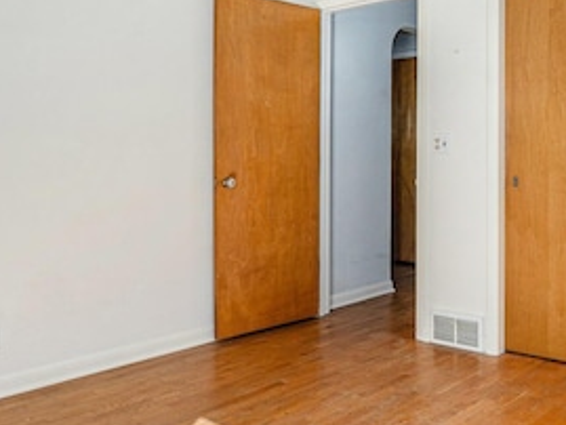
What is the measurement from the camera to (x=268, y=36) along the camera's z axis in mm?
4129

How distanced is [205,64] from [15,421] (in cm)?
211

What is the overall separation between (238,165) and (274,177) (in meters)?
0.29

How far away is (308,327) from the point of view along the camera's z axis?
4.38m

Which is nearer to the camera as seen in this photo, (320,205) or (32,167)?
(32,167)

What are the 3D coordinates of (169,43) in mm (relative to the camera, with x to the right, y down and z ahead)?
(-639, -983, 3802)

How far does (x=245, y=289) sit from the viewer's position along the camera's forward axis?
4.18m

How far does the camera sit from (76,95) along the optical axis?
136 inches

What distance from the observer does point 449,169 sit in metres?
3.76

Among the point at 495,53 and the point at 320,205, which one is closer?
the point at 495,53

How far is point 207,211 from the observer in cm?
407

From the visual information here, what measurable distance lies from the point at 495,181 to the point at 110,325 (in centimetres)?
223

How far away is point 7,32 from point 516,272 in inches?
114

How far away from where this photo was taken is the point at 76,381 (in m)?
3.52

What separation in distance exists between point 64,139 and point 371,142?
2.39m

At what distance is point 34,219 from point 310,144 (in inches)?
71.4

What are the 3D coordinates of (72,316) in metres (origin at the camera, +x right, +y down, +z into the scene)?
(-1.05, 0.51, 3.56)

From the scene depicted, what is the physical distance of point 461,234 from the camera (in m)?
3.73

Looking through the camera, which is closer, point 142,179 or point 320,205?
point 142,179

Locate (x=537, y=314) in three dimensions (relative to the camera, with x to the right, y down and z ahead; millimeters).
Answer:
(1403, 557, 3504)

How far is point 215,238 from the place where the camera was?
13.3 feet
